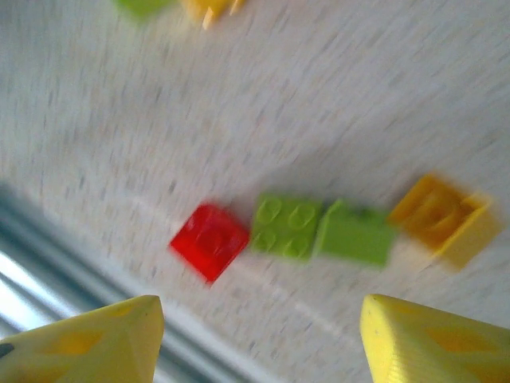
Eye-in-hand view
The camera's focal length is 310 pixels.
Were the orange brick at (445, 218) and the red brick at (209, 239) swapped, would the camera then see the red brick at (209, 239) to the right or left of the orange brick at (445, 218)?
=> right
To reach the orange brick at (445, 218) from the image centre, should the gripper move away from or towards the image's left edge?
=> away from
